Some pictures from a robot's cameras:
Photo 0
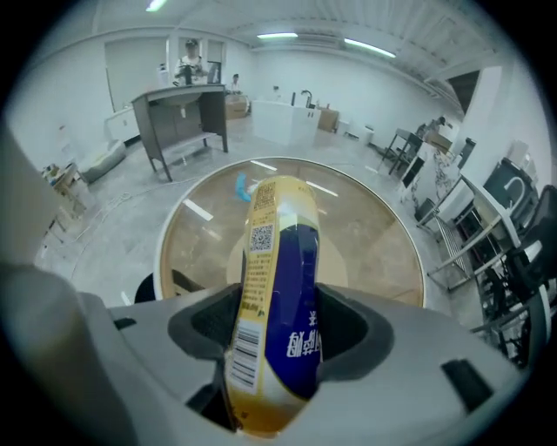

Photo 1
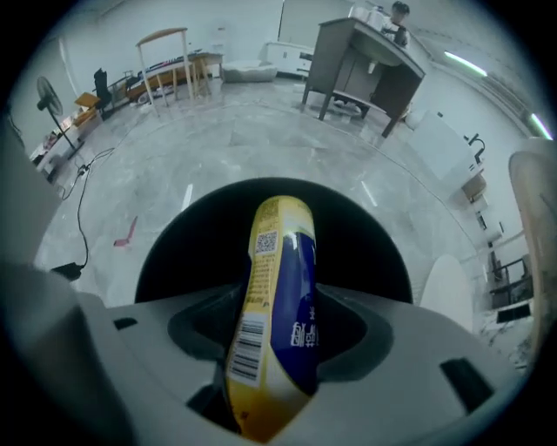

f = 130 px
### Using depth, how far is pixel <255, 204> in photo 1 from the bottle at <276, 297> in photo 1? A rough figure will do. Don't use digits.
eight centimetres

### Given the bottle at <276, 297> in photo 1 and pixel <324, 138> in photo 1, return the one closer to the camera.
the bottle at <276, 297> in photo 1

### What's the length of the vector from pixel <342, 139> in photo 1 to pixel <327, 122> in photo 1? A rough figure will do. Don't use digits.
twenty-five centimetres

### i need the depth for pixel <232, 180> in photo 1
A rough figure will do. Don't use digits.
forty-two centimetres

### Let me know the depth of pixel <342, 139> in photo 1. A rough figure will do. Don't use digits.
sixty-seven centimetres

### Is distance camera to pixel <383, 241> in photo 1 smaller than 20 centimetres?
yes

